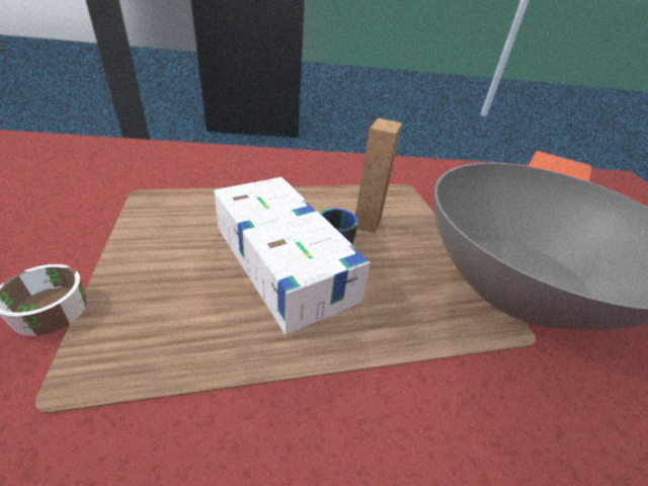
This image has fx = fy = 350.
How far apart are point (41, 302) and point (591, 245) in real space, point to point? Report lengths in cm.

43 centimeters

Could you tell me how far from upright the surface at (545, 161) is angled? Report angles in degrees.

90 degrees

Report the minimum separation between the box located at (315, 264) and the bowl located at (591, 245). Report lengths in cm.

6 centimeters

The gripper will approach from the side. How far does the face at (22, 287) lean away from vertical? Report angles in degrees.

5 degrees

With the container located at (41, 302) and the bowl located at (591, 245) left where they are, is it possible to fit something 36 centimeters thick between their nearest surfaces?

no

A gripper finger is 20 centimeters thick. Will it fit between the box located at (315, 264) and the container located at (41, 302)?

no

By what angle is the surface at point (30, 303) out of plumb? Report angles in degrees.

89 degrees

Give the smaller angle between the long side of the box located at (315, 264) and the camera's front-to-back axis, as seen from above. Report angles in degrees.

36 degrees

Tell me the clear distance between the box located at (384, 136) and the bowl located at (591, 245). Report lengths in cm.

4 centimeters

